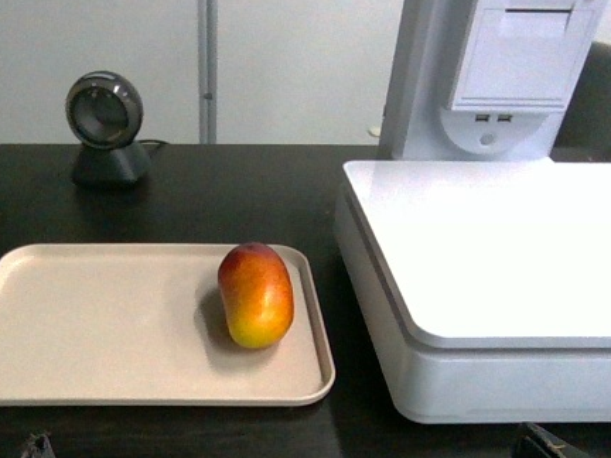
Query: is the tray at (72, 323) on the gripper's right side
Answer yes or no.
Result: no
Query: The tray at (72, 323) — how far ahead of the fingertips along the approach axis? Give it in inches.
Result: The tray at (72, 323): 13.5 inches.
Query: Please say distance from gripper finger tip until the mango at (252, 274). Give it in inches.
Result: I estimate 14.0 inches.
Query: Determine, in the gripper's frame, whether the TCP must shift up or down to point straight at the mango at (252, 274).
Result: Move down.
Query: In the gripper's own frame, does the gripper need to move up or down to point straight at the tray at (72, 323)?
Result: Move the gripper down.
